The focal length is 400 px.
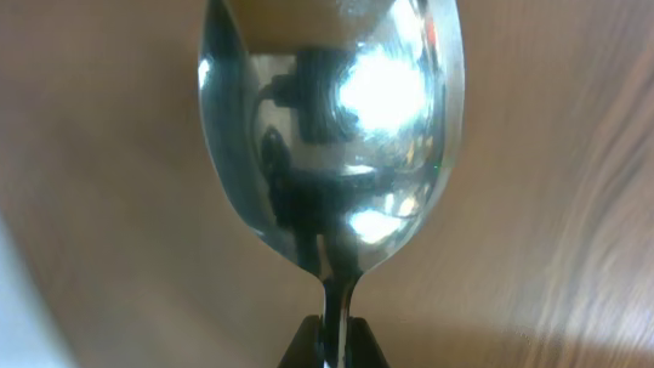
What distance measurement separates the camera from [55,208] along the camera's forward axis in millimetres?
279

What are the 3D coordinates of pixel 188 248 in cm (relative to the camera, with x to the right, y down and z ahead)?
(-9.4, 4.4, 26.7)

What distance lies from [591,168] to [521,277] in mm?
71

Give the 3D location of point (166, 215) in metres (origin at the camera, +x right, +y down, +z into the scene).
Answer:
(-0.104, 0.021, 0.258)

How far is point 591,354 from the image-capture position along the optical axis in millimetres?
230

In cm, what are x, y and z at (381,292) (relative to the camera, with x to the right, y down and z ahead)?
(3.4, 6.8, 24.5)

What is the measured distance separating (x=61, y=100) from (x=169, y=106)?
2.86 inches

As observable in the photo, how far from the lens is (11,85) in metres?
0.240

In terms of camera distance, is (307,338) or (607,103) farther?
(607,103)

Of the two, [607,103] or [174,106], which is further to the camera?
[174,106]

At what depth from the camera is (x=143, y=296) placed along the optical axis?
0.990ft

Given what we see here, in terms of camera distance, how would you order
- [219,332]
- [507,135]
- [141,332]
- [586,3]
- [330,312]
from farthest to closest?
[141,332], [219,332], [507,135], [586,3], [330,312]

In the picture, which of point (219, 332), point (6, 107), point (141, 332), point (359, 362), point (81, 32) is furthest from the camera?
point (141, 332)

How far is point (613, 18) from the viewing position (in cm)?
15.6

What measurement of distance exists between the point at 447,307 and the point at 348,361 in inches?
7.46

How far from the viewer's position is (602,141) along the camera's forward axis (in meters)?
0.176

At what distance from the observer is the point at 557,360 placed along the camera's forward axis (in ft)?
0.780

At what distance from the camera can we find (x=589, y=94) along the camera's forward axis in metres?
0.170

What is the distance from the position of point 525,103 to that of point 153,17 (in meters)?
0.186

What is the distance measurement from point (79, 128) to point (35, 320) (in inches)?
8.28

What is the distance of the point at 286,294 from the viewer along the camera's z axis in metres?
0.265

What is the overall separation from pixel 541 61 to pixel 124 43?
206mm

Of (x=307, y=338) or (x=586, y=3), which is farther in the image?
(x=586, y=3)
